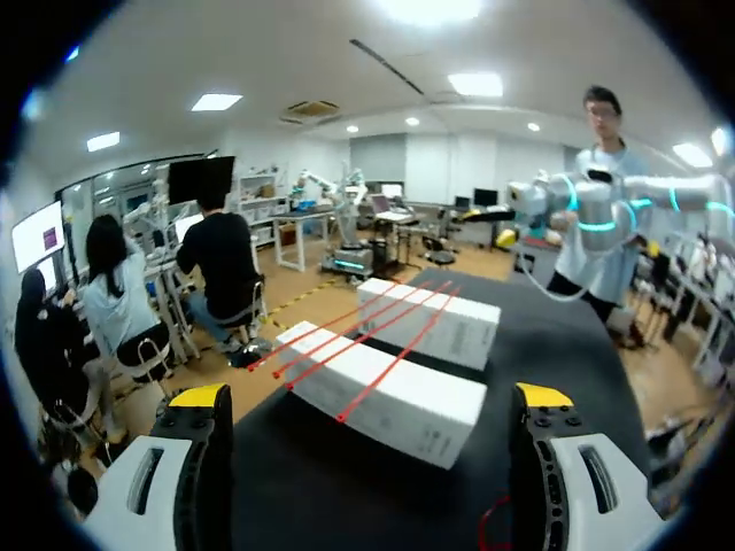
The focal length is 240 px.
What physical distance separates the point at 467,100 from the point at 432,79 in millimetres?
878

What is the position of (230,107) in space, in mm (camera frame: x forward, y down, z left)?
(2477, -2675, 2161)

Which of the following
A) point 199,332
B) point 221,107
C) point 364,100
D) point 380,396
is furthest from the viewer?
point 364,100

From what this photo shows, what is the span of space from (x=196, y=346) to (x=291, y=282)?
1438mm

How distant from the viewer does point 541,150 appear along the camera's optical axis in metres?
3.363

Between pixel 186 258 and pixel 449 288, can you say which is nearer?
pixel 449 288

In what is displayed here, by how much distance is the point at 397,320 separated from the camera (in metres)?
0.469

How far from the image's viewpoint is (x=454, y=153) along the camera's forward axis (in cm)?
463.1

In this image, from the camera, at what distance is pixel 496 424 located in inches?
11.42

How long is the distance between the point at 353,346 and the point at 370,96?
3955mm

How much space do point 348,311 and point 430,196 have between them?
163.95 inches

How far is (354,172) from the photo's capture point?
11.073 ft

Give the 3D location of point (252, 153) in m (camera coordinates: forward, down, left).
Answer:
(3.861, -2.565, 2.374)

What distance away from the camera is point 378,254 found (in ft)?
9.760

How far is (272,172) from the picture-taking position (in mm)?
4233

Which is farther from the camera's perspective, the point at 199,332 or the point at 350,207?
the point at 350,207

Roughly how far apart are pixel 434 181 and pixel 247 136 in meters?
4.179

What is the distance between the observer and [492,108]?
102.59 inches

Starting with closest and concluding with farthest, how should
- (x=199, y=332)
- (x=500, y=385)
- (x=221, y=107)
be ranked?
(x=500, y=385) < (x=199, y=332) < (x=221, y=107)

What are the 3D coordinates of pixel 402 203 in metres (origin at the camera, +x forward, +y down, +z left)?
(4.390, -1.502, -0.556)

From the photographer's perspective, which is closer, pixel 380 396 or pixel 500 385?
pixel 380 396

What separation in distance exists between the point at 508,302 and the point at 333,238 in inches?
172.66

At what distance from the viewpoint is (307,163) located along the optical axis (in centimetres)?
498.6
